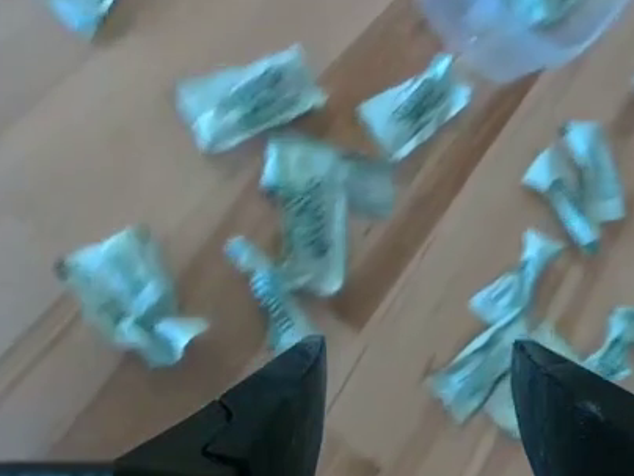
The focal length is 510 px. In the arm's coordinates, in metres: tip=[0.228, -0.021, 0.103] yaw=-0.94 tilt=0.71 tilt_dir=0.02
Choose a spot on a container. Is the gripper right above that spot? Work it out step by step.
Container: at (507, 44)
Where the gripper would land: (287, 377)
Error right in the picture ≈ 0.118 m
Error up in the picture ≈ 0.185 m
Picture right, in the arm's axes = (cos(yaw), sin(yaw)) = (cos(-0.94), sin(-0.94)) = (0.590, -0.808)
Picture up, in the arm's axes = (-sin(yaw), cos(yaw)) = (0.808, 0.590)
Move = error right × picture right + error up × picture up = 0.118 × (0.590, -0.808) + 0.185 × (0.808, 0.590) = (0.219, 0.014) m
Goal = tip + move = (0.228, -0.021) + (0.219, 0.014) = (0.447, -0.007) m
Length of the move = √(0.219² + 0.014²) = 0.219 m
Lined up (within 0.02 m)? 0.219 ≥ 0.02, so no
